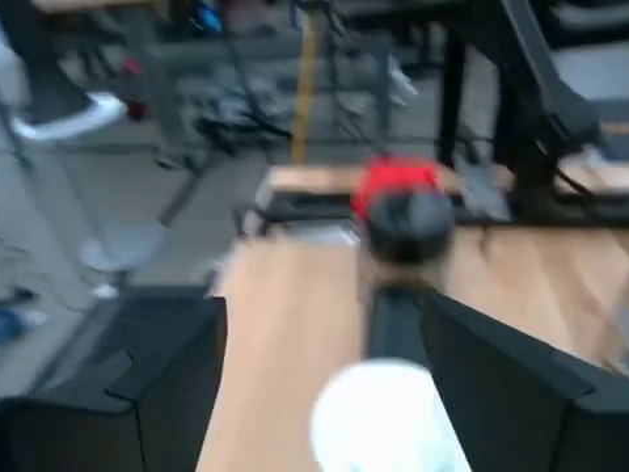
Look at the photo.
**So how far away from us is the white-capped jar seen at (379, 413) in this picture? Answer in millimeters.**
Close to 122 millimeters.

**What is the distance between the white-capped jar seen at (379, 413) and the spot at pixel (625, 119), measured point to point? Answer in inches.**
It comes to 115.5 inches.

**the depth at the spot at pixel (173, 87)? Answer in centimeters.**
I'd say 244.4 centimeters.

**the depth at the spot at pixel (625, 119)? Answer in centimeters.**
Depth: 242.2 centimeters.

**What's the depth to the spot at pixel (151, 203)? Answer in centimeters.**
Maybe 233.9 centimeters.

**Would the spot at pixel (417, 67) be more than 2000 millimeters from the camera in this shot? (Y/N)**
Y

